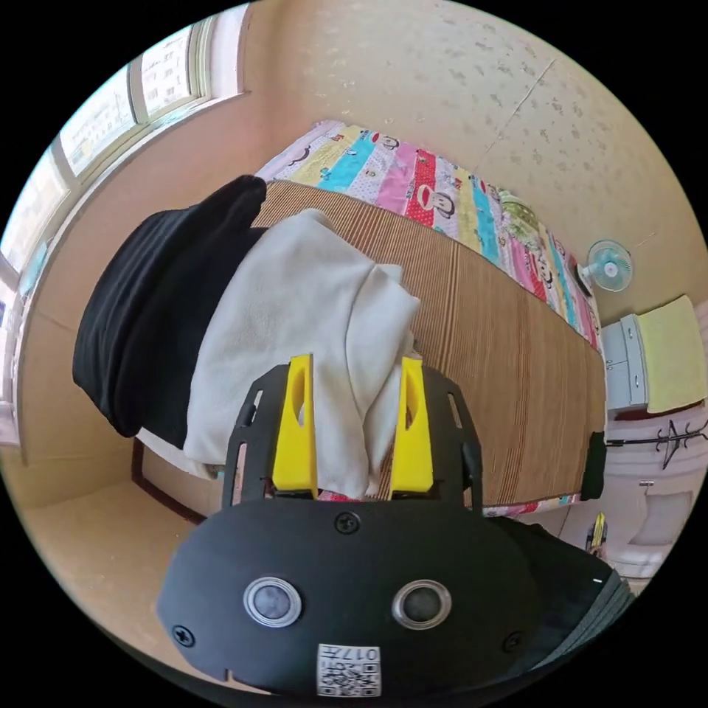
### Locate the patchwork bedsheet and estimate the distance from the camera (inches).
column 435, row 184, 30 in

